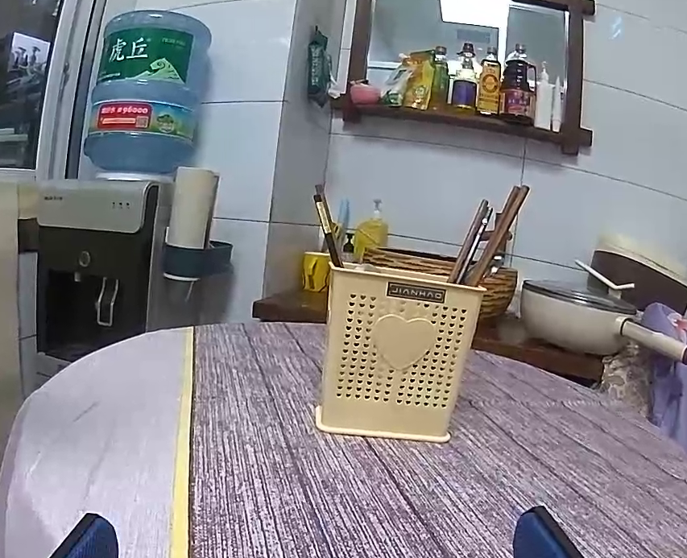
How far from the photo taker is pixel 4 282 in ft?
3.030

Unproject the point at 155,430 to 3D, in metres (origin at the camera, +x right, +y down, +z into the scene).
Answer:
(-0.167, 0.130, 0.398)

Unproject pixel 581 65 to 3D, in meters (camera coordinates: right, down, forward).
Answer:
(0.717, -0.682, 1.290)

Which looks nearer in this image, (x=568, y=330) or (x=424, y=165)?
(x=568, y=330)

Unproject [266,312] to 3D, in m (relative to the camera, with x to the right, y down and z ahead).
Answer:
(-0.173, 0.073, 1.111)

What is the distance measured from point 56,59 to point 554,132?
1.329 metres

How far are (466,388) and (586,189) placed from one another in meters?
1.009

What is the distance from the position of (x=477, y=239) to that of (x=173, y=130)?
780 mm

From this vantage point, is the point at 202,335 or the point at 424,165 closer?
the point at 202,335

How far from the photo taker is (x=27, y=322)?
1006 millimetres

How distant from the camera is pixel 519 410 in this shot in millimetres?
579

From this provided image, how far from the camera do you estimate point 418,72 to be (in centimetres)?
136.1

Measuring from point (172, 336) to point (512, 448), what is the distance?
502 mm

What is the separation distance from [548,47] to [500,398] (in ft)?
4.050

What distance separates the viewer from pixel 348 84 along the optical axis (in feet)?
4.770

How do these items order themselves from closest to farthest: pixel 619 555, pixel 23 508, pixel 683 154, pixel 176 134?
pixel 23 508 < pixel 619 555 < pixel 176 134 < pixel 683 154

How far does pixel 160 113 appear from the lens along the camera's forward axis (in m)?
0.986

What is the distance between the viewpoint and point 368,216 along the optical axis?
1.508 m

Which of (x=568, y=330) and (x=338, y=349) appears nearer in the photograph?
(x=338, y=349)

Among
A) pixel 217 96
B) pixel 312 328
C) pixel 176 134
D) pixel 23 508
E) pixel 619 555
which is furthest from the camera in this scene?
pixel 217 96

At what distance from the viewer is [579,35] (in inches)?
50.38

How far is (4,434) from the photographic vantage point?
919 mm

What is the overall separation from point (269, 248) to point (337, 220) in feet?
1.176
